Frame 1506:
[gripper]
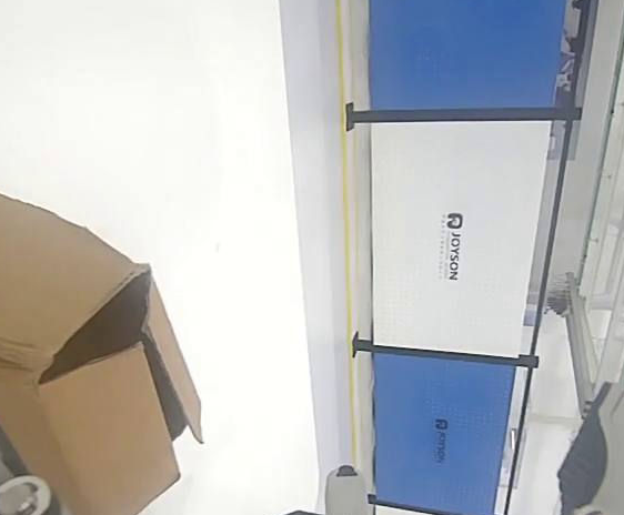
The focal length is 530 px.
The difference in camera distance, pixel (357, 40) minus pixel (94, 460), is 9.8 ft.
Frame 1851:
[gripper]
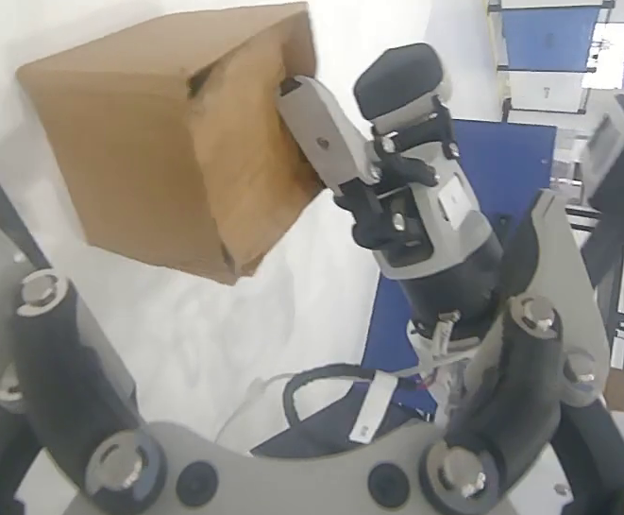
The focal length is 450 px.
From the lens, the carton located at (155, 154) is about 0.5 ft away.
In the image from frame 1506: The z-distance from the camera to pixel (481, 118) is 9.6 ft.
